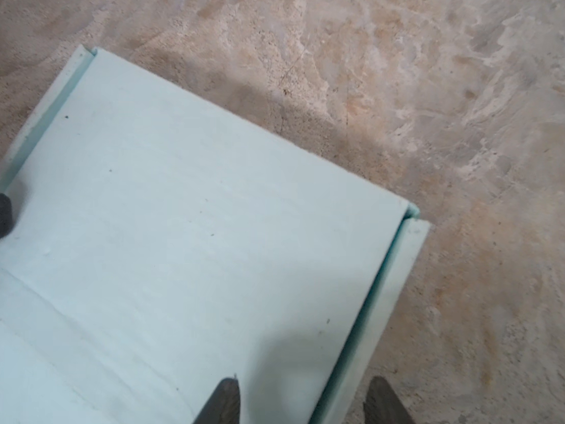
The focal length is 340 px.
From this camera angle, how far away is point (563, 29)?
0.528 feet

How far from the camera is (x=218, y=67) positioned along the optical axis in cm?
18.7

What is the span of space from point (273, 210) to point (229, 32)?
118 millimetres

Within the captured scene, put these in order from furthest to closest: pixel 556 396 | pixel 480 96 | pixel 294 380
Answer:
pixel 480 96 → pixel 556 396 → pixel 294 380

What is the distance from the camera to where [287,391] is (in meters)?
0.107

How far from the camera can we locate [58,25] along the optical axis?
0.688 ft

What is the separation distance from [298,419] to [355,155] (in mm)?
108

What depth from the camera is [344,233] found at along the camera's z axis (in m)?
0.115

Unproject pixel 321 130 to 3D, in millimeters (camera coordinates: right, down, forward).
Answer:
(20, -38, 170)

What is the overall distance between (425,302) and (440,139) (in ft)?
0.233

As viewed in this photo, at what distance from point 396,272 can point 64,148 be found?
0.137 meters

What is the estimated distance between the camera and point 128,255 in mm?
128

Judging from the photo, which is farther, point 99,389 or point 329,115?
point 329,115

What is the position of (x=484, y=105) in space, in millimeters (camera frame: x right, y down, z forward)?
(98, -48, 160)

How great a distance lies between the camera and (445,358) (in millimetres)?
142

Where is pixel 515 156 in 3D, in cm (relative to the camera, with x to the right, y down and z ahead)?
(10.8, -2.4, 15.3)

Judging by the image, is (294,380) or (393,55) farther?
(393,55)

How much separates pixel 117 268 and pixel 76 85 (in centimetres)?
7.9

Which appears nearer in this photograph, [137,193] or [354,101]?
[137,193]

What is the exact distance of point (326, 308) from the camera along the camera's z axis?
0.110 m

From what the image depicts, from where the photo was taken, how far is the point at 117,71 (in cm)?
14.8

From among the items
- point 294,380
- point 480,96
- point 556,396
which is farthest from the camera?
point 480,96

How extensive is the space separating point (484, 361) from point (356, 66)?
0.458 feet
